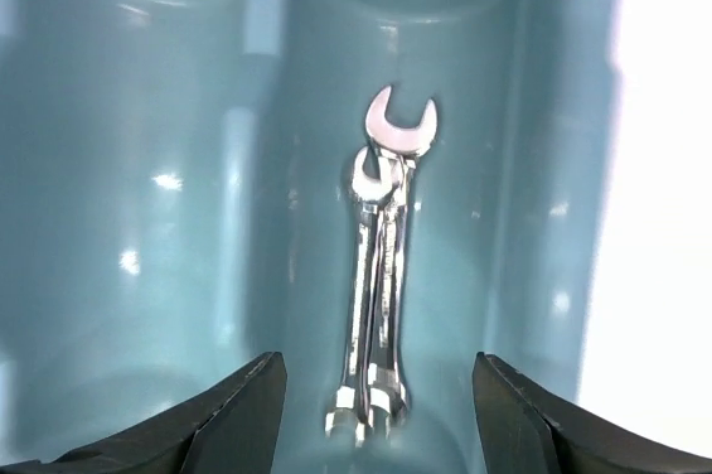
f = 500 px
**Question:** Where does the silver wrench seen at (350, 412) sit, left or right, with respect to the gripper?
**Answer:** left

**Question:** Along the direction of approach, how far does the silver wrench seen at (350, 412) lie ahead of the tips (cm)? Leave out the unit.
**Answer:** 4.4

